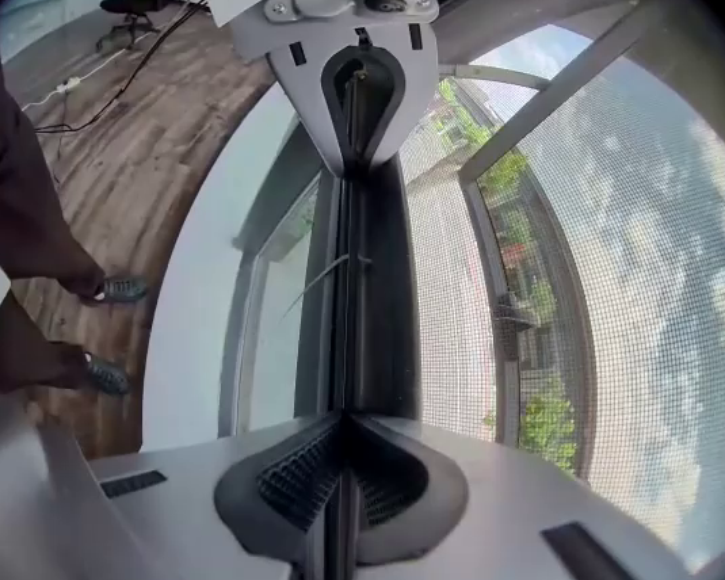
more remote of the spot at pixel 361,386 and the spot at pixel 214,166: spot at pixel 214,166
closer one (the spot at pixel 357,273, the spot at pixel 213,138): spot at pixel 357,273
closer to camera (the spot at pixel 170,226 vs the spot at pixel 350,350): spot at pixel 350,350
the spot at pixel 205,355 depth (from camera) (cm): 64.3
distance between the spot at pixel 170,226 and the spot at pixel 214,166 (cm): 40.7
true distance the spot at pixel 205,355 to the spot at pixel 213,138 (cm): 127.4
